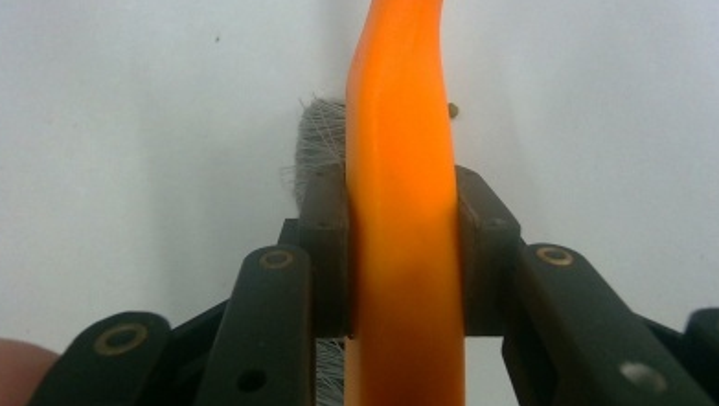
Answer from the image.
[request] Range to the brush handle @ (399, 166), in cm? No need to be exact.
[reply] Depth: 9 cm.
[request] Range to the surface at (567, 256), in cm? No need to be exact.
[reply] Depth: 7 cm.
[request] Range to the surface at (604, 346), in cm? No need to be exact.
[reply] Depth: 5 cm.
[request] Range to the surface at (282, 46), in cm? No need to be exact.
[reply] Depth: 15 cm.
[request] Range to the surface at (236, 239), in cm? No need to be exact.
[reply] Depth: 14 cm.
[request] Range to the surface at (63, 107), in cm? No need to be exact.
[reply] Depth: 15 cm.
